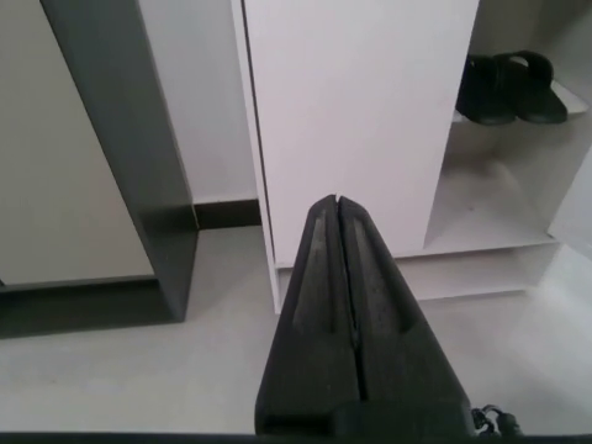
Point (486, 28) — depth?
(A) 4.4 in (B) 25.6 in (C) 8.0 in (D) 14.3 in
B

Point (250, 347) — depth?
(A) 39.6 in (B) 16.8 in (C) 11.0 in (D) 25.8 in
D

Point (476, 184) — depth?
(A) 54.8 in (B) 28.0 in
B

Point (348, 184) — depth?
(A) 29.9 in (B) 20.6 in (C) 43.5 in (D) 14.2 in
B

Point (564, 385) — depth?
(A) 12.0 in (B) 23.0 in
B

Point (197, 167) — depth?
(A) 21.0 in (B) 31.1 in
B

